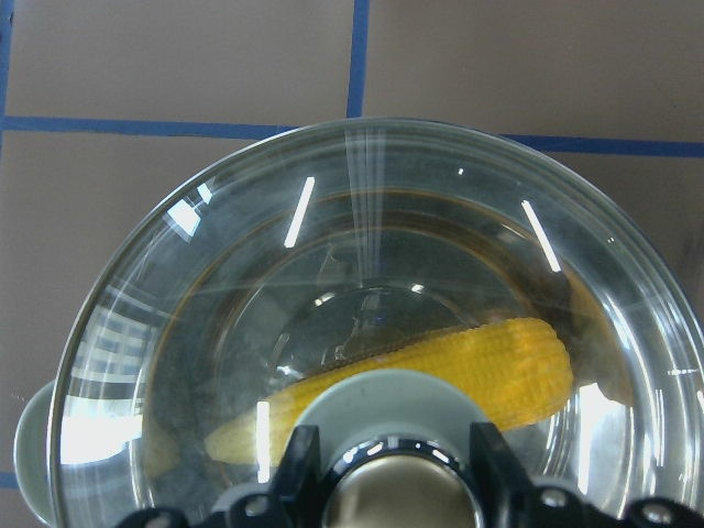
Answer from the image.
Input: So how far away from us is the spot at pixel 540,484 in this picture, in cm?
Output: 11.8
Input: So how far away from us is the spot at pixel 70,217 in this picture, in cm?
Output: 33.7
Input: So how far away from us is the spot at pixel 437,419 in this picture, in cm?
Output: 14.7
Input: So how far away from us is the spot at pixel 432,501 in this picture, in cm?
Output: 12.4
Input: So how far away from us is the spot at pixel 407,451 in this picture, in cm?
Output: 13.0
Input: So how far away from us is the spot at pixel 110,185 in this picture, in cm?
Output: 33.7
